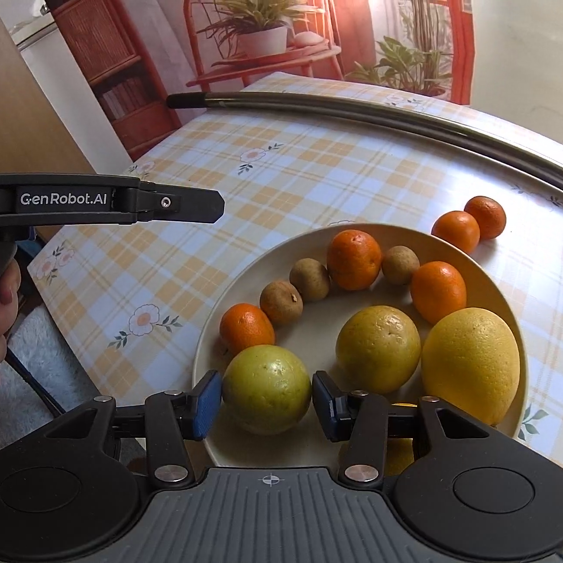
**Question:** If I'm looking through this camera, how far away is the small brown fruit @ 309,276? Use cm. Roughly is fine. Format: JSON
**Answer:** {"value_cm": 21}

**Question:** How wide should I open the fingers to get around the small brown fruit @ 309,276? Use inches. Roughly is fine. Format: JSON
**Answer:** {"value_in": 1}

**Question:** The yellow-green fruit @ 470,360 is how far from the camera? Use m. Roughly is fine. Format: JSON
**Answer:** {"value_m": 0.13}

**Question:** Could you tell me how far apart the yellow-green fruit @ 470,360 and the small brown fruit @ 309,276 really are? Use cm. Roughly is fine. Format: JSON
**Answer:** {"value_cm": 11}

